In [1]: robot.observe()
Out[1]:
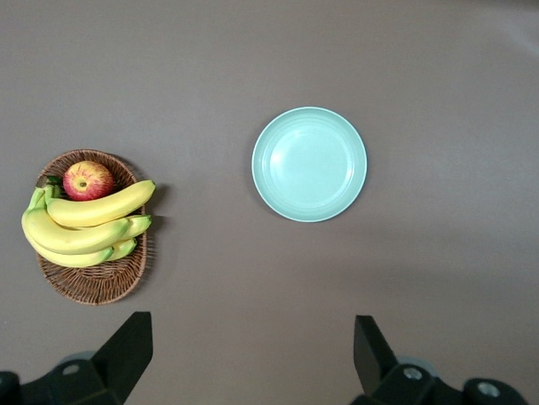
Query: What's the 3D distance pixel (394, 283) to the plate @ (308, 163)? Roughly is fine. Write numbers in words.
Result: Two hundred seventy-one millimetres.
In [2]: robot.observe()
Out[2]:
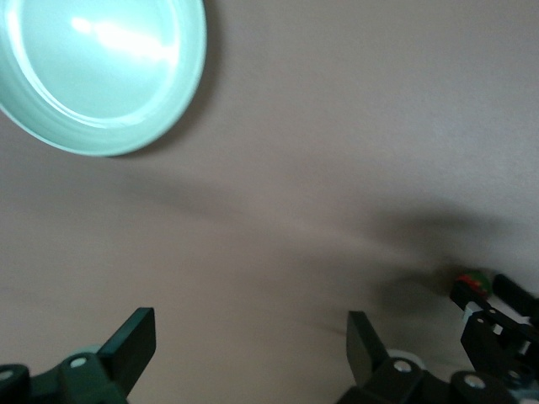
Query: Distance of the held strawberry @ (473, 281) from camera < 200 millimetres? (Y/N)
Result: N.
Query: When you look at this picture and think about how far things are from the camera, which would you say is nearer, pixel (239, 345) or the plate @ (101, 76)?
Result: The plate @ (101, 76).
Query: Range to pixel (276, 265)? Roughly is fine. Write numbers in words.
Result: Three hundred twenty-eight millimetres.
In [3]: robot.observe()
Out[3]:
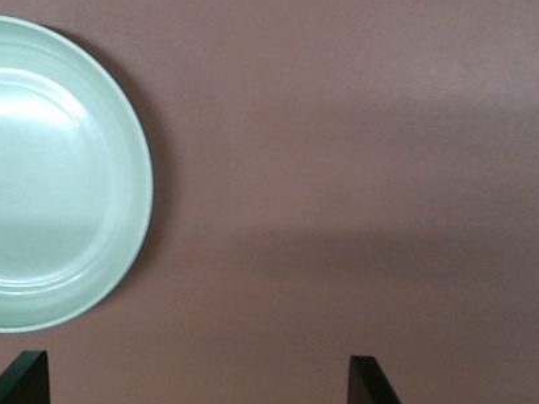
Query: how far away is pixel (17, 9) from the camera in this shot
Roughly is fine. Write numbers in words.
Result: Three hundred five millimetres.
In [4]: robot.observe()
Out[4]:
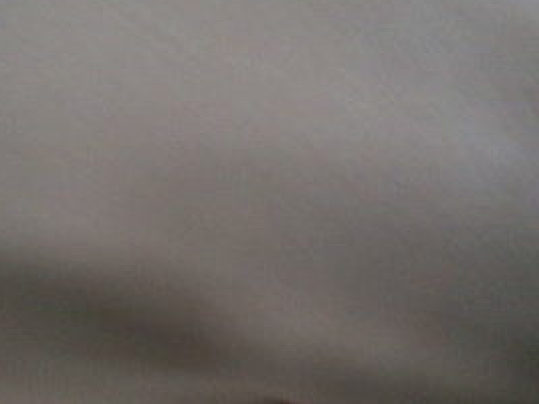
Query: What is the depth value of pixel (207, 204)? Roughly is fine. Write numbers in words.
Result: Two hundred twelve millimetres.
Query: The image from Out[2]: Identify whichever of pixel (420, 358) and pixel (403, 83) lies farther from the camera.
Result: Pixel (420, 358).
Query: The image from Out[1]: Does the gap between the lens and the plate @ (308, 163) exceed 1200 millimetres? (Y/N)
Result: N.
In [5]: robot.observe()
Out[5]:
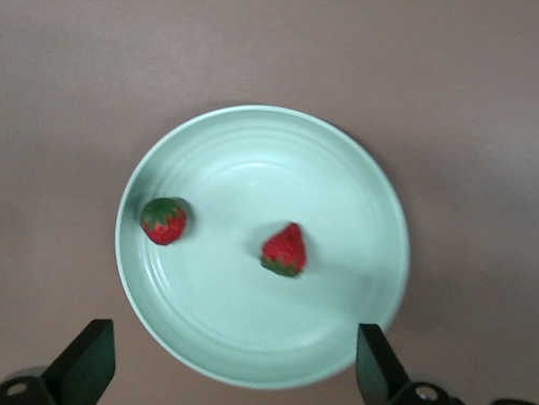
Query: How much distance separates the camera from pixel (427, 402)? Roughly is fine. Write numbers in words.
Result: One hundred three millimetres.
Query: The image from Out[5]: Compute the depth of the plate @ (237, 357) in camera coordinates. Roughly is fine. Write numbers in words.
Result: Three hundred eleven millimetres.
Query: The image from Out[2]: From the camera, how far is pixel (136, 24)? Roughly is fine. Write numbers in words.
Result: Two hundred seventy millimetres.
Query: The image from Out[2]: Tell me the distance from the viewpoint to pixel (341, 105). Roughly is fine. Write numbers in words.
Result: Two hundred eighty-five millimetres.
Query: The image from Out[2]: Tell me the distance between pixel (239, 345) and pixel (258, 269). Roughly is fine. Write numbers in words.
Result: Ninety-five millimetres.
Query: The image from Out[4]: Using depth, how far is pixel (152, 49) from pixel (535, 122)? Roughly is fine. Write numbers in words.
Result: One hundred seven millimetres.
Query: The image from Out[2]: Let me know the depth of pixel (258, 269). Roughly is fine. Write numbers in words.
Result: Three hundred thirty millimetres.
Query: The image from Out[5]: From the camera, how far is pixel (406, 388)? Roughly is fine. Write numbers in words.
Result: One hundred ten millimetres.
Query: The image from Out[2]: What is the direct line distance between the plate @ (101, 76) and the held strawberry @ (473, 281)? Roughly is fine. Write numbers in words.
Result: Three hundred eighty-five millimetres.
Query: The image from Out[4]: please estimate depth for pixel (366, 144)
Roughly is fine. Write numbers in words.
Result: Two hundred fourteen millimetres.
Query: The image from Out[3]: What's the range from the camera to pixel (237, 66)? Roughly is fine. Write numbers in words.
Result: Three hundred twenty-one millimetres.
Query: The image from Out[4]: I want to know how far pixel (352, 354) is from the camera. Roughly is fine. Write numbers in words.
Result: Two hundred twenty-six millimetres.
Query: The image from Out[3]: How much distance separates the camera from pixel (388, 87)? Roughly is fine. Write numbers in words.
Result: Three hundred thirty millimetres.
